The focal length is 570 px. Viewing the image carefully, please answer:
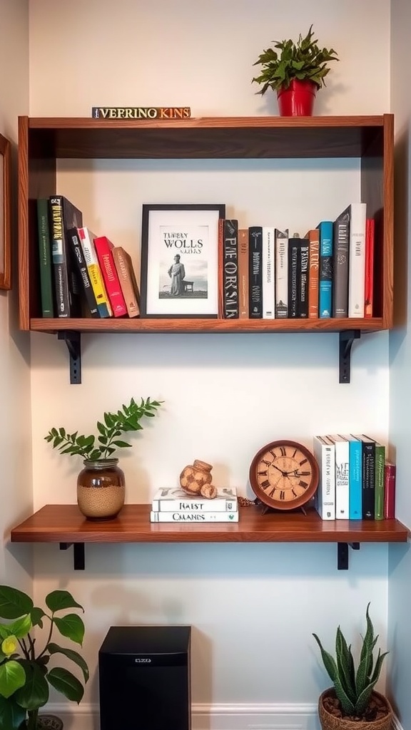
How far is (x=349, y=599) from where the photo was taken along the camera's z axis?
1749 mm

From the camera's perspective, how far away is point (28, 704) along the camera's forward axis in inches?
49.2

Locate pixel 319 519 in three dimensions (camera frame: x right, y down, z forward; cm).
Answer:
(32, 43, 160)

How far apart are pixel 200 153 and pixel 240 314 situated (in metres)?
0.52

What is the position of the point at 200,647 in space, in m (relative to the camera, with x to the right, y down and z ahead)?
(-0.02, 0.87, 1.76)

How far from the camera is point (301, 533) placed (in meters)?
1.48

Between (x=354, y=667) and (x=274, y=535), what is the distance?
52 centimetres

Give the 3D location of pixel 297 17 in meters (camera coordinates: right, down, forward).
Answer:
(0.27, -1.02, 1.68)

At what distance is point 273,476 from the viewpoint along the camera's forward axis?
65.1 inches

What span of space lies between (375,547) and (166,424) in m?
0.74

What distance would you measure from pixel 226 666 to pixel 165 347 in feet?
3.26

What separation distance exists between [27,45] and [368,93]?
1.01 metres

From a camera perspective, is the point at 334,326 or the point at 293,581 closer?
the point at 334,326

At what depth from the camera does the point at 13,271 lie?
5.26ft

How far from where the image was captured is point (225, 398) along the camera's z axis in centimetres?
174

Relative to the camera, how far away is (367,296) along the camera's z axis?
150 cm

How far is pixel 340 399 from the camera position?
1732 millimetres

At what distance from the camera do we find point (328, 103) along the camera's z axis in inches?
66.7

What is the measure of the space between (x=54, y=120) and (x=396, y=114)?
938 mm

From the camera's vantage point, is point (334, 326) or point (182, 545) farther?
point (182, 545)
